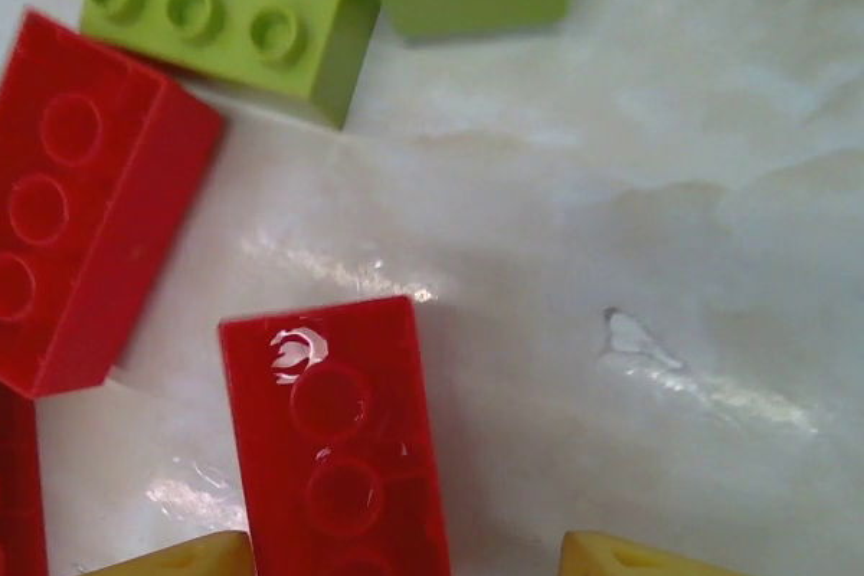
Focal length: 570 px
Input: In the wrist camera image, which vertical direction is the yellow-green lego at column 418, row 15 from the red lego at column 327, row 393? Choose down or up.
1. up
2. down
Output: 1
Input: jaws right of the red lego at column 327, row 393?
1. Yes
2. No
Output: 1
